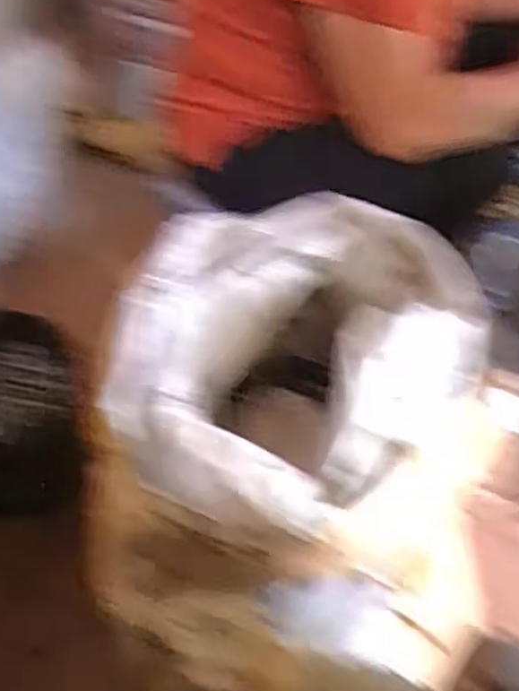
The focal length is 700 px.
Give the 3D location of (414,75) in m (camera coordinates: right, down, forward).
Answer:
(0.182, -0.313, 0.807)

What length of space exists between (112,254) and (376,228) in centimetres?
73.7

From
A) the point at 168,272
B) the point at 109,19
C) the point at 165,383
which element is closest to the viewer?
the point at 165,383

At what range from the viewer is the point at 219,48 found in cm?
88.7

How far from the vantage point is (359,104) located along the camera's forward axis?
0.832 m

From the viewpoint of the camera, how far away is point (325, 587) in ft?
2.013

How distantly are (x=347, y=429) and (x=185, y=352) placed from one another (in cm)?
25.5

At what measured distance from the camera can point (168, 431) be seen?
0.595 m

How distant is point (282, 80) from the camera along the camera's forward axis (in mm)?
862

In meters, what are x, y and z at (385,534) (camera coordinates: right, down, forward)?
(0.099, 0.147, 0.536)

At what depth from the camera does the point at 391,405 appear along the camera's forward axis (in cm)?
59.9

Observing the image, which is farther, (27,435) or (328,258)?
(27,435)

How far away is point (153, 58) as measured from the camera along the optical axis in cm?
148.2

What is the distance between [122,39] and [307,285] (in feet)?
3.056

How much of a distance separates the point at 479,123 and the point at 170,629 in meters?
0.649

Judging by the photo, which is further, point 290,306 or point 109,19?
point 109,19

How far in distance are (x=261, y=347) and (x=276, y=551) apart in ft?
1.076

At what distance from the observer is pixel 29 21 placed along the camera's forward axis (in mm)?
1480

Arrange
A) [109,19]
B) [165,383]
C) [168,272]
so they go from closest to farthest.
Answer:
[165,383]
[168,272]
[109,19]

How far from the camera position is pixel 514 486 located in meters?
0.959

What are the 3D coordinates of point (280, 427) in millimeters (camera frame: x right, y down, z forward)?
(27, 100, 841)

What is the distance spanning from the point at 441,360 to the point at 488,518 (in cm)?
48.2
